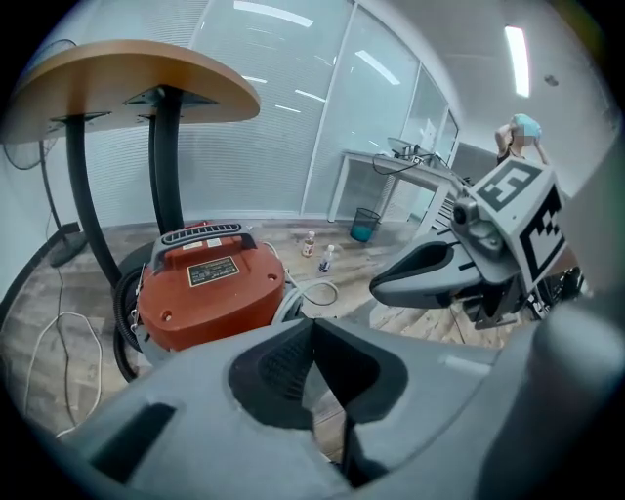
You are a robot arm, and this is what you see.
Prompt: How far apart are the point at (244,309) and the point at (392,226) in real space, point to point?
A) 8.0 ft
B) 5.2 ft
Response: A) 8.0 ft

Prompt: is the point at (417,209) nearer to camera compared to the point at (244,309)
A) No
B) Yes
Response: A) No

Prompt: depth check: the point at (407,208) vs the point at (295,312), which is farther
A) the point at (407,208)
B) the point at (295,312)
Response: A) the point at (407,208)

